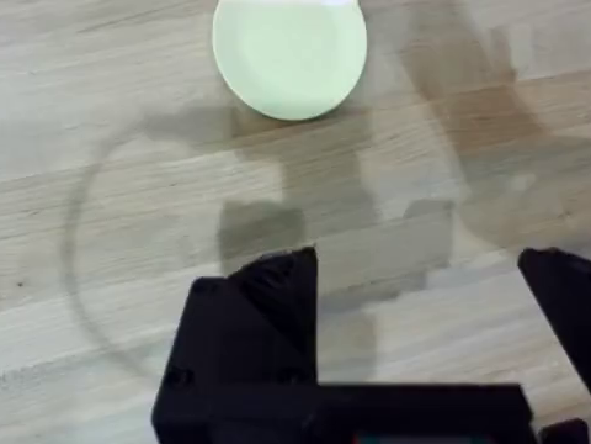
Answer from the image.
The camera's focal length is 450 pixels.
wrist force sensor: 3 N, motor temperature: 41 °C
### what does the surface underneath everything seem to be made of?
it looks like light wood, or something with a wood-grain finish.

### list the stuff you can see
pale green plate, wood-look surface, black gripper parts, shadows

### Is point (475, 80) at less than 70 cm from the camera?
yep

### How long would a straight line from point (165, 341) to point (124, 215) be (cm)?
about 10.4 cm

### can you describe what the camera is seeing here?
the camera looks down at a light wood-grain surface with a pale green, plate-like round thing at the top edge. black gripper parts fill the bottom of the view. soft shadows fall across the middle, including a curved one on the left.

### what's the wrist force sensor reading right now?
3 N

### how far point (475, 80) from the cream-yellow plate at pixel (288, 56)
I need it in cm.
about 15.4 cm

